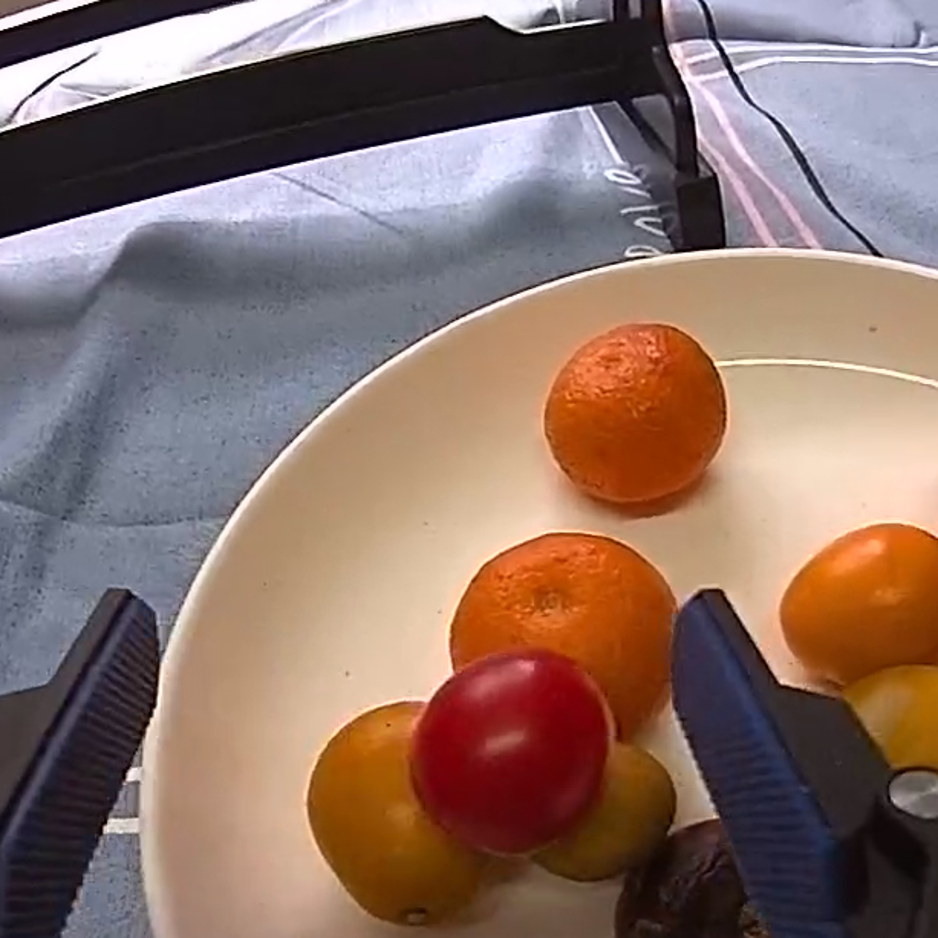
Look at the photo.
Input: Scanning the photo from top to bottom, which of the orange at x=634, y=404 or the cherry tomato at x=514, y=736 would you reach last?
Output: the cherry tomato
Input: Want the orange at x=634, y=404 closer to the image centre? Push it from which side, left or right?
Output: right
